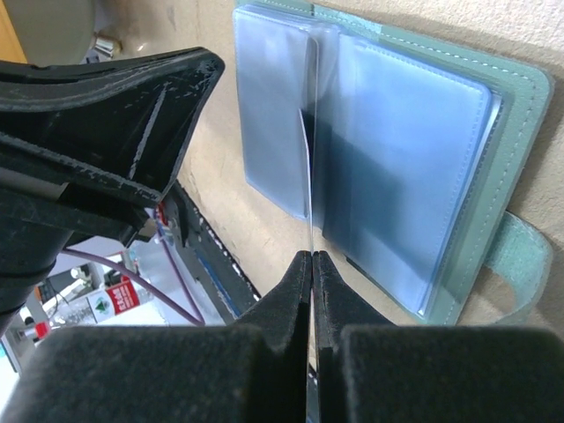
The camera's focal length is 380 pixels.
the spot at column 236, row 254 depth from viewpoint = 14 inches
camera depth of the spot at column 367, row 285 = 7 inches
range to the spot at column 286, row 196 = 8 inches
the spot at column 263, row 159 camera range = 8 inches
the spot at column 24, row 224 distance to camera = 7 inches
